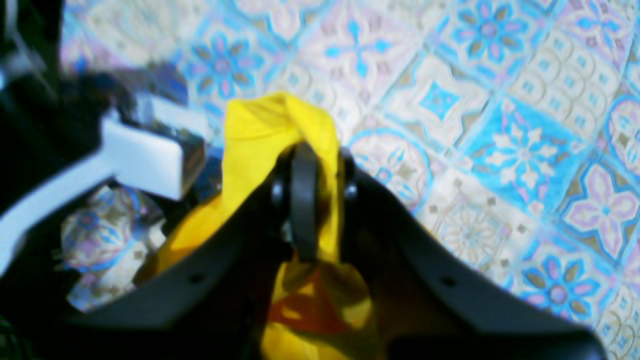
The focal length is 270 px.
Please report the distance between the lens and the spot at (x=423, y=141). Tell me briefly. It's about 249 millimetres away.
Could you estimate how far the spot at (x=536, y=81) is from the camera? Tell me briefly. Depth: 256 millimetres.
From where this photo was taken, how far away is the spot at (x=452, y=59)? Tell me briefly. 257 millimetres from the camera.
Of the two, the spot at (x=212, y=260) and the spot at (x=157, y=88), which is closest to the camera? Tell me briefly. The spot at (x=212, y=260), by the look of it.
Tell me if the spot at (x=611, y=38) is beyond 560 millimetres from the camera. No.
